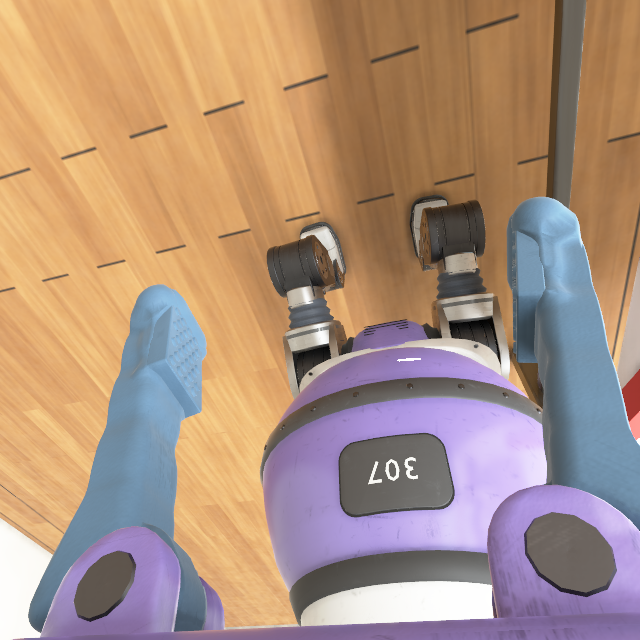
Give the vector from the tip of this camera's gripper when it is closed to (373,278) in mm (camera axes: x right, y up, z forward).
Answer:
(168, 123, 1223)

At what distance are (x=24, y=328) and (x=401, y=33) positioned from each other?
5.199 ft

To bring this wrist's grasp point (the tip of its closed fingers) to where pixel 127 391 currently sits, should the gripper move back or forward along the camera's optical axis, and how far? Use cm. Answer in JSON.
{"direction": "back", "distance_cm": 3.2}

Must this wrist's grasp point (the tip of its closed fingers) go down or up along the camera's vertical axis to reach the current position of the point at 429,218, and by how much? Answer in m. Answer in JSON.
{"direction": "up", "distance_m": 0.199}

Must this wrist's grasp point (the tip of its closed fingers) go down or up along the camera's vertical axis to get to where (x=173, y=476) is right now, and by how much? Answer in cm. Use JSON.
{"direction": "down", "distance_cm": 4.9}

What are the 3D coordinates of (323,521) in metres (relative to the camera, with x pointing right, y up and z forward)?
(0.004, -0.210, 0.435)

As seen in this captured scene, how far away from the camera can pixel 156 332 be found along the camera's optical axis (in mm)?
120

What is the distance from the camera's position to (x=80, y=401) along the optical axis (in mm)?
1800

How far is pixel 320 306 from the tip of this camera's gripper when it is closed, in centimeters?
79.7

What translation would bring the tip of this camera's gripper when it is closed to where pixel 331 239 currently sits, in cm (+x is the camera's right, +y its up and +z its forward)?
(2.8, 22.5, 109.3)

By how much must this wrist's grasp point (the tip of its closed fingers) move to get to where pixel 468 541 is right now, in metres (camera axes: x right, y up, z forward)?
(0.132, -0.218, 0.251)

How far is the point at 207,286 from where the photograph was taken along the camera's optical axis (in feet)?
4.615

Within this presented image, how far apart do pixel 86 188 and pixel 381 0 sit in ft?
3.044

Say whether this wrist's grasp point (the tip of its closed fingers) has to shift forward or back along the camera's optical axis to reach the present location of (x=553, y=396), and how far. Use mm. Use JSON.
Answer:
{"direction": "back", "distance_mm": 64}

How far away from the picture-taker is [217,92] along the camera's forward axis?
1.049 metres

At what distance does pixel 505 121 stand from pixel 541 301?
117.1 centimetres

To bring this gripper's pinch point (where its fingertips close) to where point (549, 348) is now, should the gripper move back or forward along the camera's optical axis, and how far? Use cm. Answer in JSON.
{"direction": "back", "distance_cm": 5.4}

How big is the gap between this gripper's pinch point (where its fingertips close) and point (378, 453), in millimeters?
356

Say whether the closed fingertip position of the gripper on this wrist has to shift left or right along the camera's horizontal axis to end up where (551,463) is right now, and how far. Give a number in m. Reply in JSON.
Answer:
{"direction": "right", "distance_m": 0.030}

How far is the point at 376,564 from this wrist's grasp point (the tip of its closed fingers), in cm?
34.9
